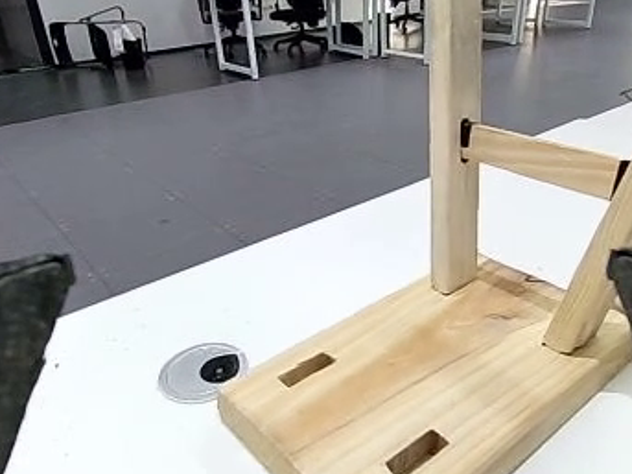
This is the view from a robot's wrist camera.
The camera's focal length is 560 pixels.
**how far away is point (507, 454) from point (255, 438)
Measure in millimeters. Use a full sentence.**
In the real scene, point (255, 438) and point (507, 454) are separated by 141 millimeters, point to point.

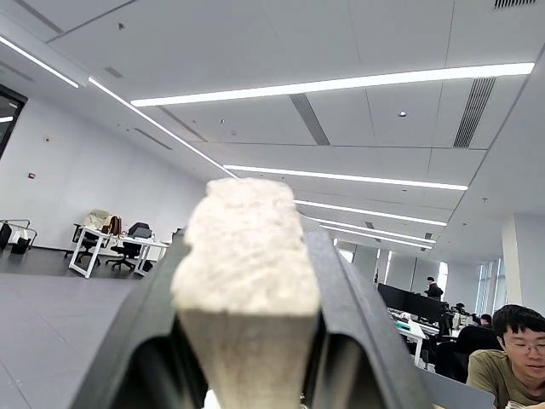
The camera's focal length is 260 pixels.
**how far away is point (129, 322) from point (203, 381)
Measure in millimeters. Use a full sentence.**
In the real scene, point (203, 381) and point (129, 322) are separated by 25 millimeters, point to point.

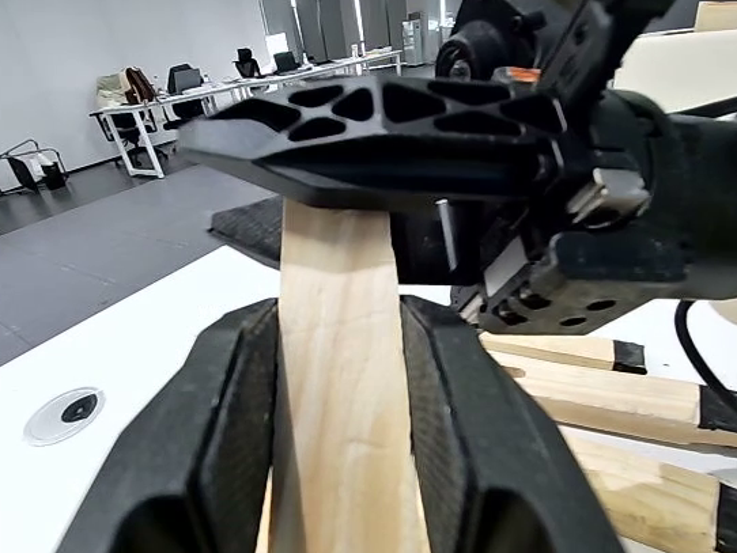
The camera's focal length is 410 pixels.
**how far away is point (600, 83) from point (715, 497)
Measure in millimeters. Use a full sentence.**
In the real scene, point (715, 497) and point (600, 83) are separated by 208 millimeters, point to point.

